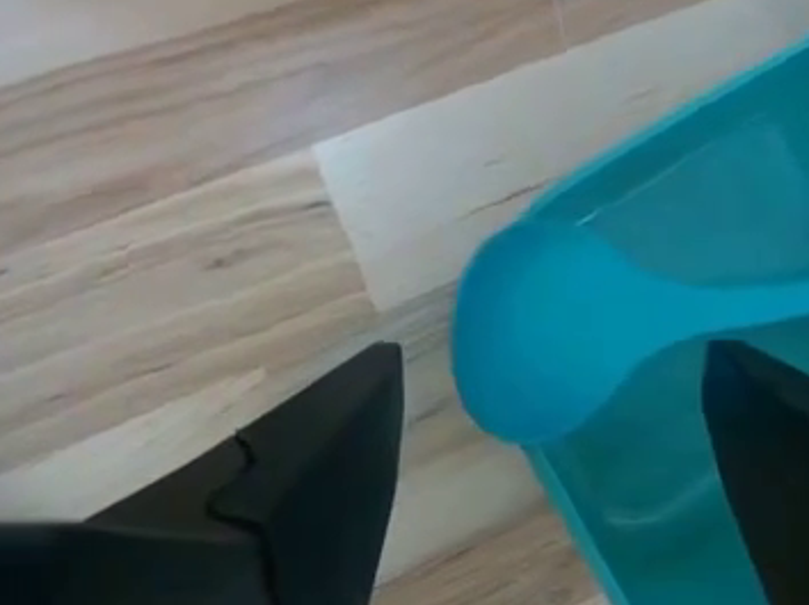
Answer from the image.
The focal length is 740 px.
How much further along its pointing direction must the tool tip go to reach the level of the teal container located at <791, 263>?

About 3.7 inches, forward only.

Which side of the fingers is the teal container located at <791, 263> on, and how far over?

Just about 2.8 inches to the right.

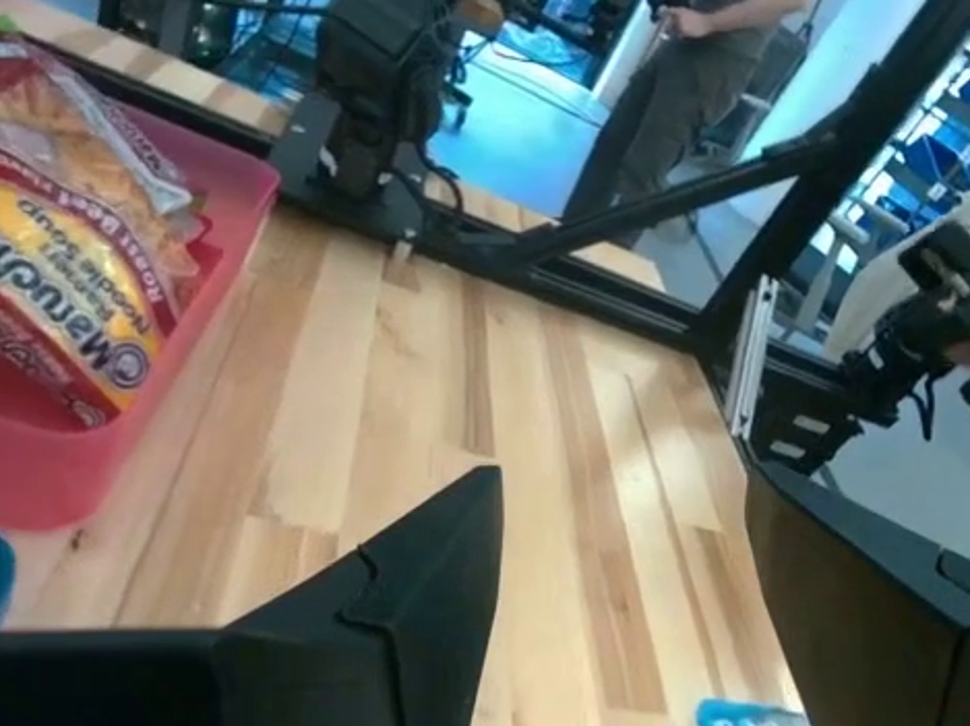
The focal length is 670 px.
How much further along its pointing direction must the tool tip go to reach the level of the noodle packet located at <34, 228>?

About 6.9 inches, forward only.

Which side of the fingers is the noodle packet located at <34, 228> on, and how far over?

Just about 9.0 inches to the left.

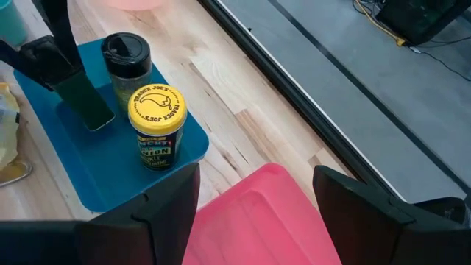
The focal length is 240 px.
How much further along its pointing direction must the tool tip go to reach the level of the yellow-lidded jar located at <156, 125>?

About 3.6 inches, forward only.

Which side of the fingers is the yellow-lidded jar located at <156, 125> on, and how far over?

Just about 3.0 inches to the left.

